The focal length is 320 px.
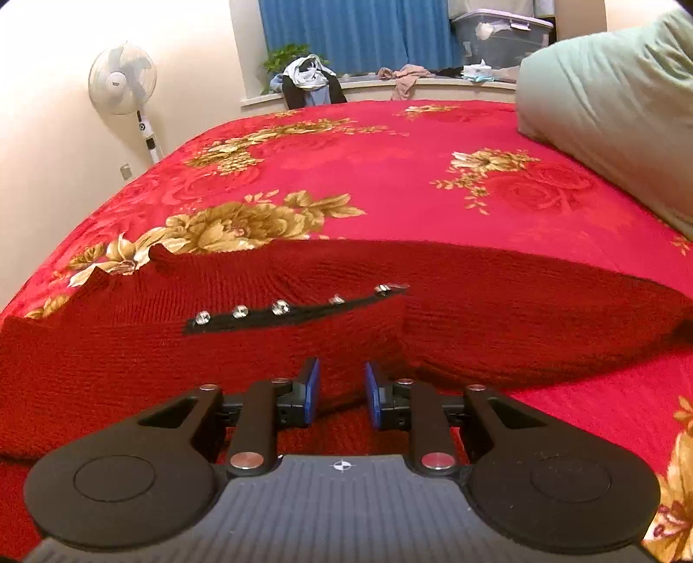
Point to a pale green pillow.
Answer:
(614, 108)

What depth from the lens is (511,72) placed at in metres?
1.377

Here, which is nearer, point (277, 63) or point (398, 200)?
point (398, 200)

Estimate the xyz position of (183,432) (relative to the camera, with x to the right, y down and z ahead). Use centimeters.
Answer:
(-3.6, 3.2, 6.2)

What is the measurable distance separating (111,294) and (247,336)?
0.213m

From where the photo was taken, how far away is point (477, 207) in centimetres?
38.9

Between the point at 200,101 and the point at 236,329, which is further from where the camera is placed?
the point at 200,101

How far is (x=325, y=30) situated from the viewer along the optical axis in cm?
175.3

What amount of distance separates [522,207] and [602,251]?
0.129m

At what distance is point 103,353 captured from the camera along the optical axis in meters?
0.224

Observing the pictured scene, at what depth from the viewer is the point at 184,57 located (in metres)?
1.316

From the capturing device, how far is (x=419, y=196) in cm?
42.3

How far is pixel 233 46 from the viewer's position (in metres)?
1.355

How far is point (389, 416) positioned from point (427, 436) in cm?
2.4

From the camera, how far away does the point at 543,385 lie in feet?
0.594

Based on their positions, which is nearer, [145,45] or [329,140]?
[329,140]

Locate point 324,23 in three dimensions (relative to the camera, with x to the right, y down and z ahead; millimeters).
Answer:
(-128, -1886, 1717)

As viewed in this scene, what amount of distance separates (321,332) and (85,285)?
32.2 cm

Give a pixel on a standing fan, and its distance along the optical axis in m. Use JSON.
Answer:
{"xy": [126, 87], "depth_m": 1.177}
